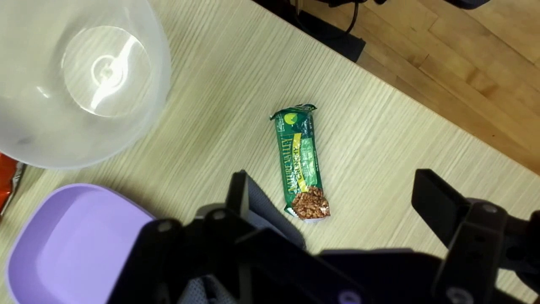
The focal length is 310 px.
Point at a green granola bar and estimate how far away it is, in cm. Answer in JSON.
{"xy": [300, 156], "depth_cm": 34.5}
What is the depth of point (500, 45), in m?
1.022
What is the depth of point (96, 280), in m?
0.384
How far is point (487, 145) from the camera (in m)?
0.352
